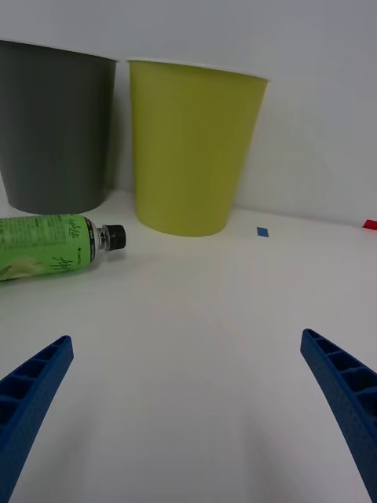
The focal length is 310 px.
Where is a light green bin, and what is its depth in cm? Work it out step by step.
Location: (193, 148)
Edges: (173, 234), (198, 67)
Size in pixels = sqrt((198 - 173)**2 + (234 - 67)**2) = 169 px
Physical size ~ 22.7 cm
Depth = focal length * physical size / size in pixels = 310 * 22.7 / 169 = 41.6 cm
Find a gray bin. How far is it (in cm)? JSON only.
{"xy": [55, 129], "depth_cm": 42.2}
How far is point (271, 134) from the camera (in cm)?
55.3
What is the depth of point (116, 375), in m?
0.24
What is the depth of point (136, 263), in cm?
39.5
